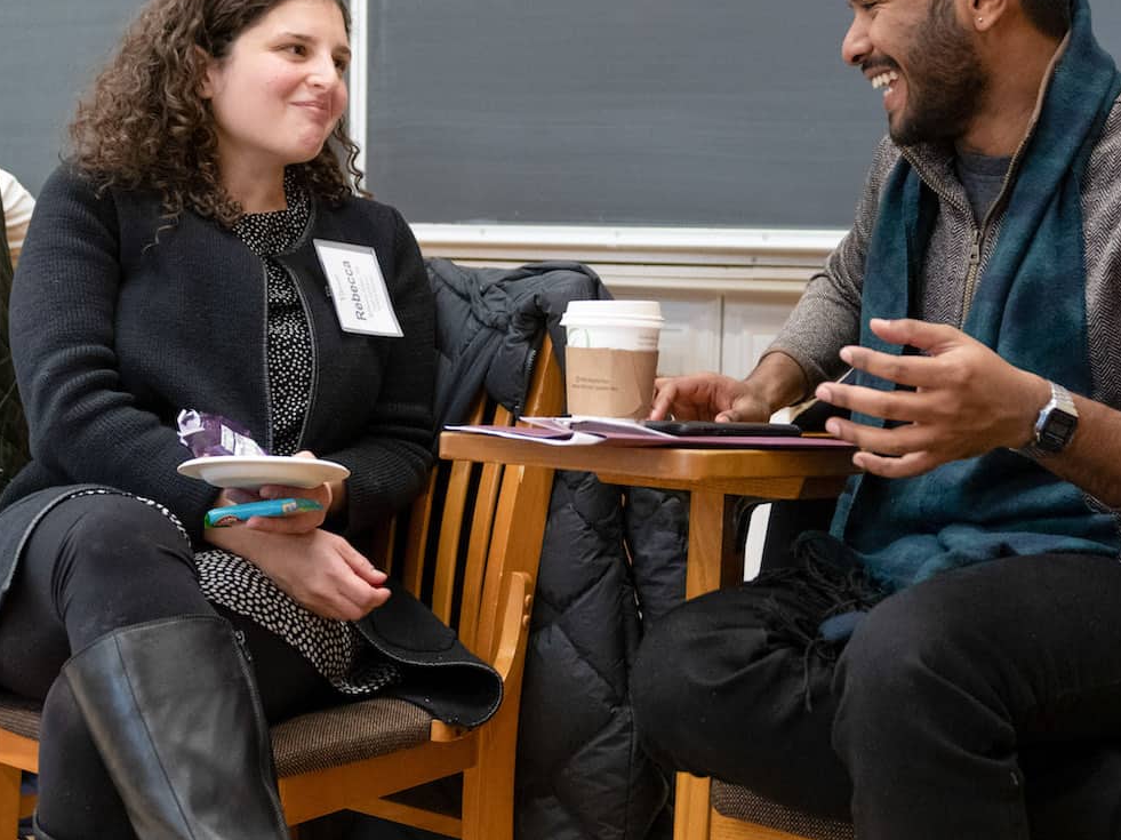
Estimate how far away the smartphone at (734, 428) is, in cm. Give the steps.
Opposite edges: (655, 429), (801, 429)
Real span across the line of sight ~ 14.2 cm
Span in pixels = 801 - 655 = 146 px
Focal length ~ 1650 px
Distance = focal length * real span / span in pixels = 1650 * 14.2 / 146 = 160.5 cm
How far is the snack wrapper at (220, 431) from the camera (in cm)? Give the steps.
Opposite edges: (177, 417), (268, 454)
Real span across the line of sight ~ 10.1 cm
Span in pixels = sqrt((268 - 177)**2 + (454 - 417)**2) = 98 px
Distance = focal length * real span / span in pixels = 1650 * 10.1 / 98 = 170.1 cm
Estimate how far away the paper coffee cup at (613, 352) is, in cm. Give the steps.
Opposite edges: (613, 300), (613, 418)
Real span across the line of sight ~ 11.8 cm
Span in pixels = 418 - 300 = 118 px
Distance = focal length * real span / span in pixels = 1650 * 11.8 / 118 = 165.0 cm
